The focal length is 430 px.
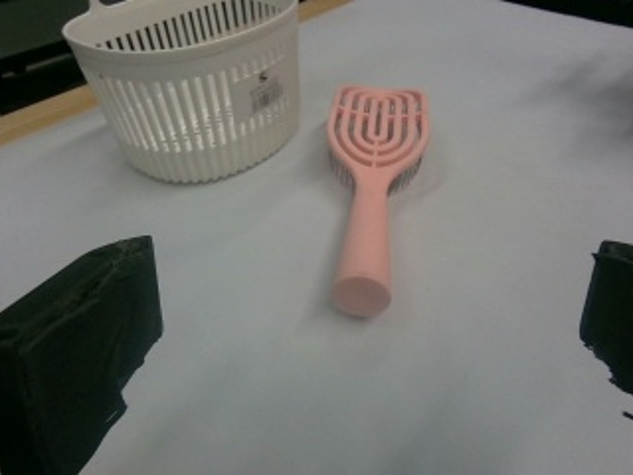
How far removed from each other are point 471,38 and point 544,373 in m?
0.419

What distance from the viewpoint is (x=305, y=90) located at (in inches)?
16.35

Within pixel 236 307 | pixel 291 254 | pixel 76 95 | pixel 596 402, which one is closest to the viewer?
pixel 596 402

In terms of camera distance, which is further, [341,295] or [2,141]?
[2,141]

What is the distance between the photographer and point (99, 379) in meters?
0.070

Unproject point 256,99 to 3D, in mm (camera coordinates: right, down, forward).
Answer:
(-41, -93, 292)

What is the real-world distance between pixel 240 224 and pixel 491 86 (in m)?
0.290

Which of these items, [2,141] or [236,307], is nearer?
[236,307]

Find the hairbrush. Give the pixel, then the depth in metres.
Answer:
(372, 198), 0.260 metres

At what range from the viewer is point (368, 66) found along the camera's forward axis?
448 mm

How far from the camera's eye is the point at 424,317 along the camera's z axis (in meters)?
0.230

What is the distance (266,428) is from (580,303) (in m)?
0.181

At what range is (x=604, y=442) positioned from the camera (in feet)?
0.598

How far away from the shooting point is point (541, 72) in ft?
1.406

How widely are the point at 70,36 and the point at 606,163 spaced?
38.6 centimetres

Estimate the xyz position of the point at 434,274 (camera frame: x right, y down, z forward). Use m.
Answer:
(0.070, 0.022, 0.251)

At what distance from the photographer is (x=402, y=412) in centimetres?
19.5

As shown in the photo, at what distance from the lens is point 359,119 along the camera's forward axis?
31.0 cm
